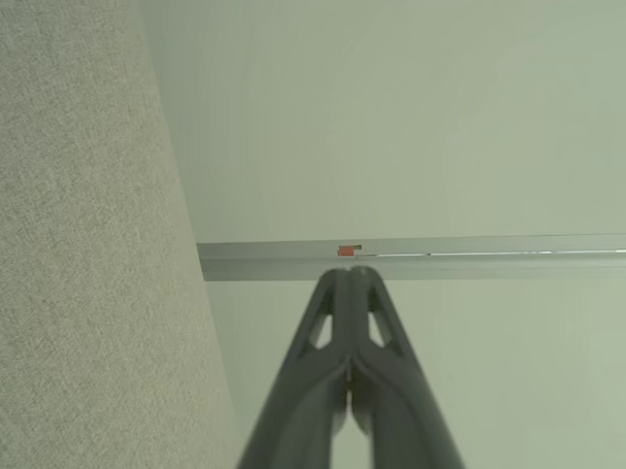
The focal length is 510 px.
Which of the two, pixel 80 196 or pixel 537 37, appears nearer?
pixel 80 196

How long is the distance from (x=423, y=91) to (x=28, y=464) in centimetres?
59.0

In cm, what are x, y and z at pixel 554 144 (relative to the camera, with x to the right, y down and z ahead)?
(31.1, -11.5, 64.6)

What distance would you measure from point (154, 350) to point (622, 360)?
2.308 ft

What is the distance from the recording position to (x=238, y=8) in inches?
25.36

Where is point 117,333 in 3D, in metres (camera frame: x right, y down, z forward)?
(-0.115, 0.058, 0.296)

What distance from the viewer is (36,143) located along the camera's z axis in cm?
23.4

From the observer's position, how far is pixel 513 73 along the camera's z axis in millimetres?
633

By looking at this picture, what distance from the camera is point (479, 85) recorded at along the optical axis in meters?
0.646

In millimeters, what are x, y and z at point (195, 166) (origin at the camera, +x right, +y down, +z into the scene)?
(-169, -98, 739)

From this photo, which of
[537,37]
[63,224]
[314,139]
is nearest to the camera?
[63,224]

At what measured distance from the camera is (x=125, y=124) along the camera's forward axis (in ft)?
1.048

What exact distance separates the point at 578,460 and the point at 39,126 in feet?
3.081

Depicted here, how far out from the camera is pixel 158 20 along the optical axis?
2.161 feet

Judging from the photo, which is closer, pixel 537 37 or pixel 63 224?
pixel 63 224

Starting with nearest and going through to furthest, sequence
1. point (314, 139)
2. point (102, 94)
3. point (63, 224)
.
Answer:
point (63, 224) → point (102, 94) → point (314, 139)

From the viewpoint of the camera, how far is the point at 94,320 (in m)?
0.272

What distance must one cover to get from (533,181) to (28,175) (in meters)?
0.616

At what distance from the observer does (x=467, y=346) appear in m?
0.772

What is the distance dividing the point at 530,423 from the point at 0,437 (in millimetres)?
817

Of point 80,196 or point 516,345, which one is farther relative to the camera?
point 516,345

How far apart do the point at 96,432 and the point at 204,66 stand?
1.725 feet

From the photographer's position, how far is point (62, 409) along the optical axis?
0.790ft
